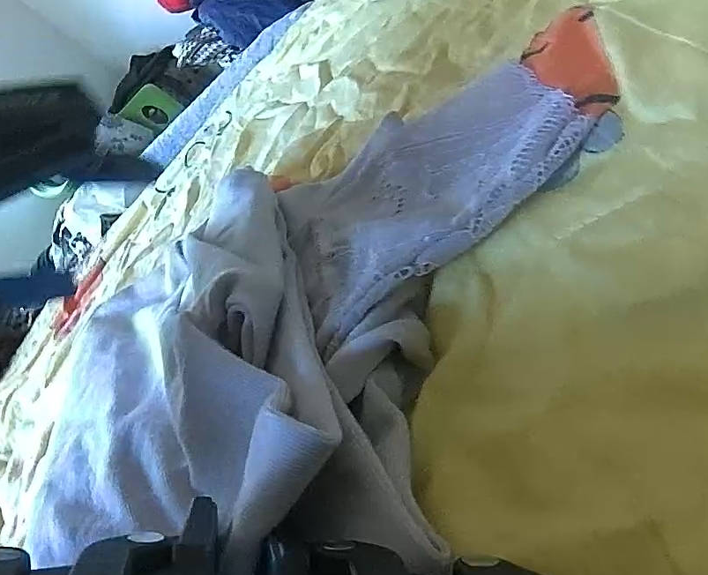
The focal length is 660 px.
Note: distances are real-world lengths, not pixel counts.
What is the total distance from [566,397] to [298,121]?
12.72 inches

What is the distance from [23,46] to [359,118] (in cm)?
273.5

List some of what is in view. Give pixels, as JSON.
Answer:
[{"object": "small white garment", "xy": [218, 332]}, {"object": "lilac lace-edged band", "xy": [482, 182]}]

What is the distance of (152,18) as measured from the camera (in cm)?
243.0

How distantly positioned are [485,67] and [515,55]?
0.71 inches

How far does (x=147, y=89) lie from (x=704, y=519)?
2444 mm

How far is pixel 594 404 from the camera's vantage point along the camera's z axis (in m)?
0.121

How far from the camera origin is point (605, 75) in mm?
186

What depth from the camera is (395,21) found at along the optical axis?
396 mm

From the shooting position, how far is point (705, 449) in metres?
0.097

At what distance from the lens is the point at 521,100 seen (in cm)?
20.3

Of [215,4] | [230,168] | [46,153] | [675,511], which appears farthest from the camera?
[215,4]

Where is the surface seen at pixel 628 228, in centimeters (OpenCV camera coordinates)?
(6.4, -1.5, 14.4)

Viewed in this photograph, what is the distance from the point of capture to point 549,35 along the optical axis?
0.224 metres

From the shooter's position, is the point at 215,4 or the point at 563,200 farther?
the point at 215,4

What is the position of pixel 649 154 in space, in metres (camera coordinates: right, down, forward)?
(0.076, -0.034, 0.153)

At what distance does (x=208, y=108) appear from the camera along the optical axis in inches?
30.35

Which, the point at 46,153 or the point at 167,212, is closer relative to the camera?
the point at 46,153
